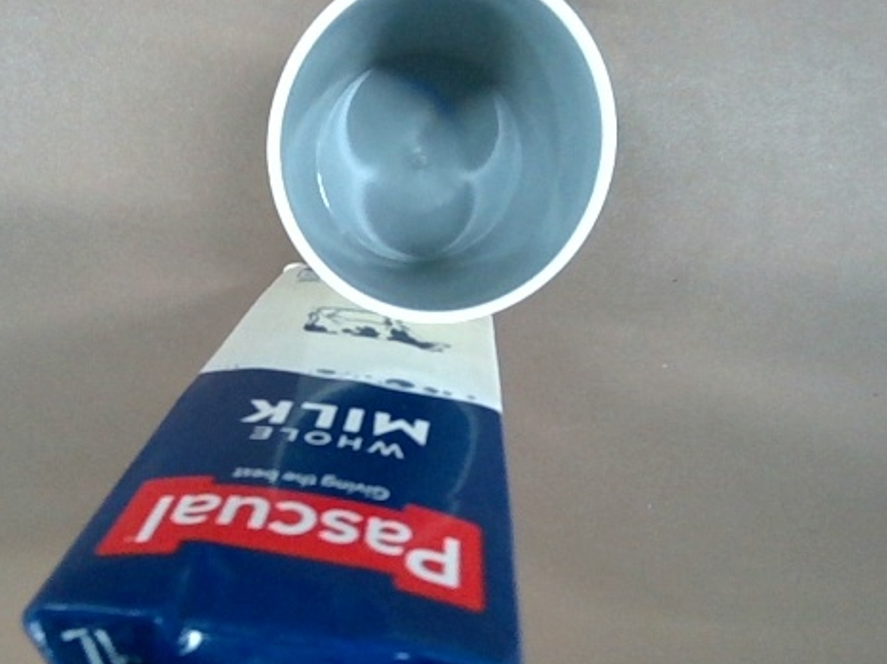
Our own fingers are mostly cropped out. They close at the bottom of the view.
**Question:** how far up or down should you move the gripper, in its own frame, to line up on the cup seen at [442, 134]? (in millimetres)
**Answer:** 139 millimetres up

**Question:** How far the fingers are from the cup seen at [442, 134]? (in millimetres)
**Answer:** 181 millimetres

